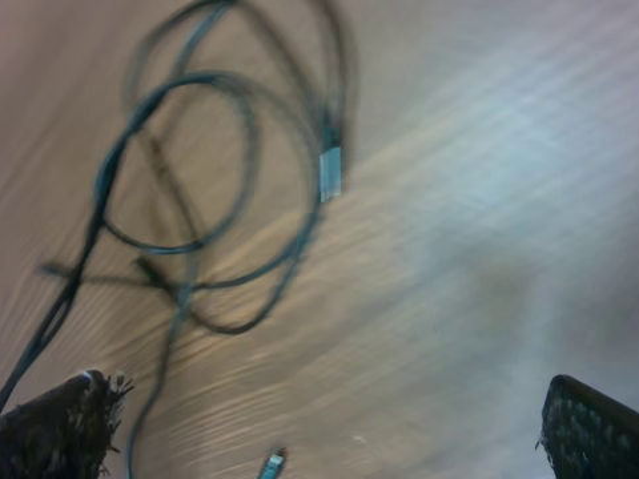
Under 140 mm from the camera, the point at [218, 441]? Write 1 for yes and 0 for no.
0
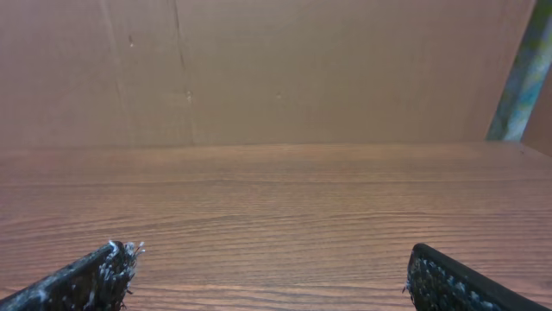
Under 1400 mm from the camera, the point at [97, 117]? Write 1 for yes and 0 for no.
1
